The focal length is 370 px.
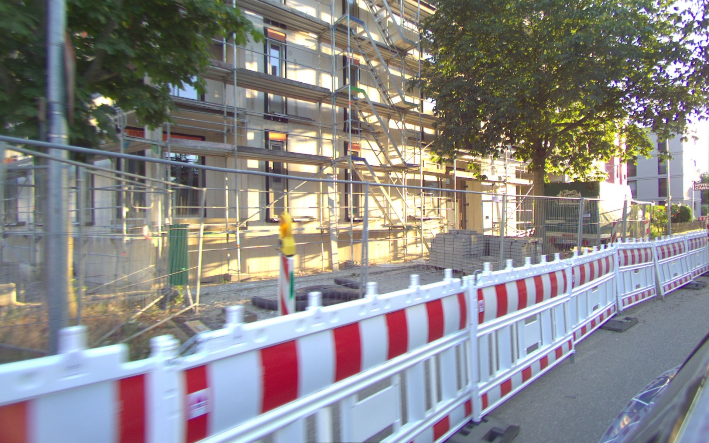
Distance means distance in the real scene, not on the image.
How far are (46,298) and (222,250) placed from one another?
152 inches

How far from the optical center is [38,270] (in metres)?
10.8

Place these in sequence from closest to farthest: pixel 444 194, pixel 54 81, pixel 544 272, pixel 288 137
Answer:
1. pixel 54 81
2. pixel 544 272
3. pixel 288 137
4. pixel 444 194

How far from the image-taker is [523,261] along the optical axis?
362 inches

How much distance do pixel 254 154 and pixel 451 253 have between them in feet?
19.6

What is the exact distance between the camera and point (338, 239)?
1107 centimetres

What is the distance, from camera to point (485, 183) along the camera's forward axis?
1849 cm

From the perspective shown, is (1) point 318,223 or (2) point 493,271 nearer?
(2) point 493,271

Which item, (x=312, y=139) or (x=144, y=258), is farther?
(x=312, y=139)

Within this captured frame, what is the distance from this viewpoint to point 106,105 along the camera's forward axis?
15.8 ft

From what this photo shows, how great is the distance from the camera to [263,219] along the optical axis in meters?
11.1

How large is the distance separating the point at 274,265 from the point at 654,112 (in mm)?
11945

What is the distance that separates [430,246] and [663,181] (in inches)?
2155

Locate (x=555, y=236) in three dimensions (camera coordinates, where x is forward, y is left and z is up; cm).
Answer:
(1379, -775, -70)

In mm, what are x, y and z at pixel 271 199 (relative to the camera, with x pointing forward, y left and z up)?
(11133, 2388, 525)

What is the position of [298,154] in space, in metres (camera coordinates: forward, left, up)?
(10.54, 1.47, 1.73)

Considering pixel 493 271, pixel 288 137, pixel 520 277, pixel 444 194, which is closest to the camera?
pixel 493 271

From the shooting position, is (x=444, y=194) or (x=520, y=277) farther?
(x=444, y=194)

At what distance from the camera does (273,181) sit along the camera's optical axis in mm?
11313

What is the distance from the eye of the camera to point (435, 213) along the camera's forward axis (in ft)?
52.6

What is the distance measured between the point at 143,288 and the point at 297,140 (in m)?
6.00

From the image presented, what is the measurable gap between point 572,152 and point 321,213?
332 inches

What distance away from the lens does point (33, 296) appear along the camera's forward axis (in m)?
8.38
